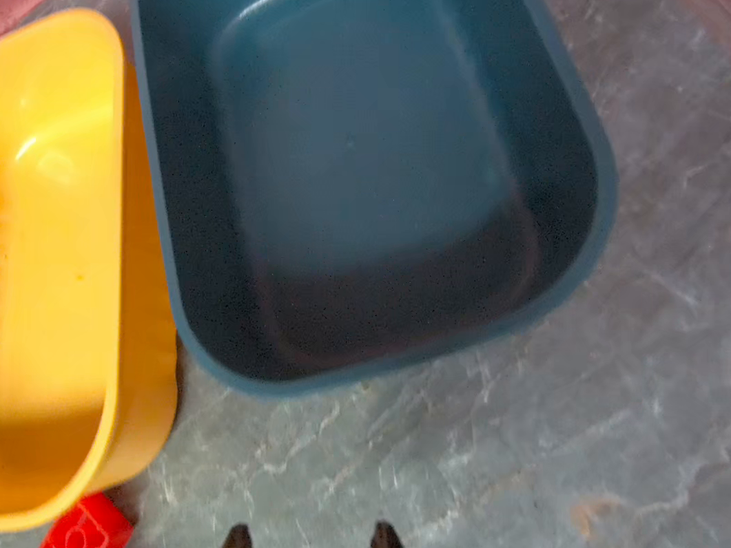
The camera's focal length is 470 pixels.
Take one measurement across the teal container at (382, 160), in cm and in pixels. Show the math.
Actual size ≈ 16.7 cm
Edges: (151, 159), (581, 85)
Apparent size = √((581 - 151)² + (159 - 85)²) = 436 px
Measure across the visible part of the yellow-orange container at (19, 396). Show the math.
Actual size ≈ 24.8 cm
Edges: (5, 37), (17, 529)
Apparent size = √((17 - 5)² + (529 - 37)²) = 492 px
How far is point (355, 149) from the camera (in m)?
0.244
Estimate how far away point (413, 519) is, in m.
0.202
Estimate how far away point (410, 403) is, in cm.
21.3
